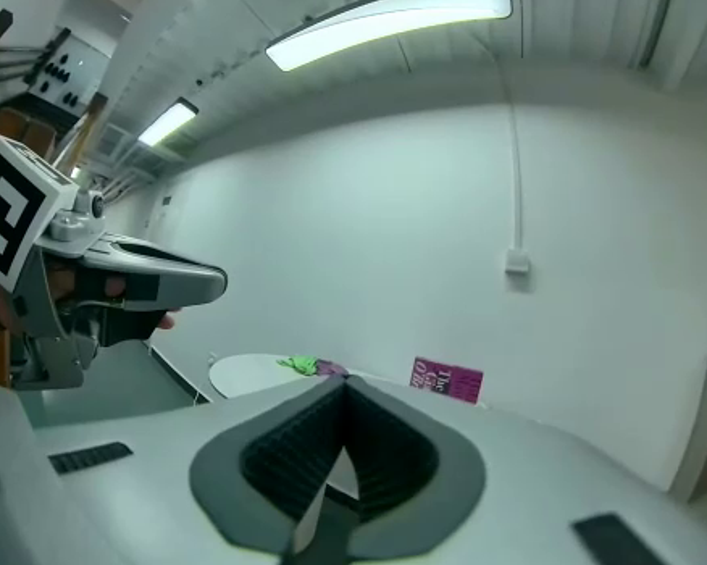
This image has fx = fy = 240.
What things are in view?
Gripper jaws, another gripper device, purple book, green and purple cloth-like items, round white surface, ceiling lights, wall box

How far from the camera would you say the spot at pixel (196,307) is? Use millimetres. Tell me briefly.
Looks like 1789 mm.

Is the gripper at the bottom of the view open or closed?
Its fingertips look closed

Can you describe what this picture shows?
A wide-angle view from a gripper-mounted camera shows a white-walled room with a round white surface holding green and purple cloth-like items, a purple book, and another handheld gripper device on the left.

How far is the spot at pixel (375,296) beyond the point at (251,370) as seen from the camera? Use millimetres. Tell me briefly.
Around 304 mm, I think.

